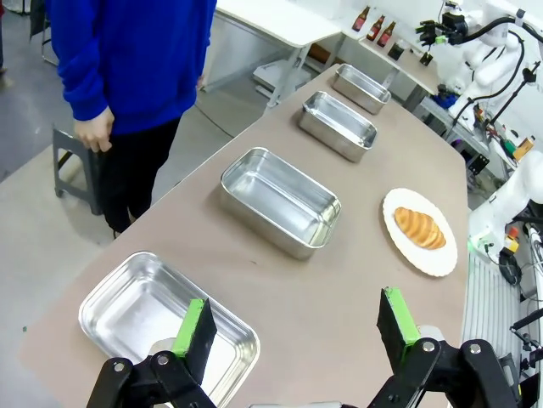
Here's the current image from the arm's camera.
> Looking at this photo, what's the depth of the spot at pixel [411, 121]?
95.6 cm
> how far away is the spot at pixel [68, 196] from the spot at pixel [411, 121]
153.7 cm
> Please report the distance between the lens and the spot at pixel [286, 223].
50.6 cm
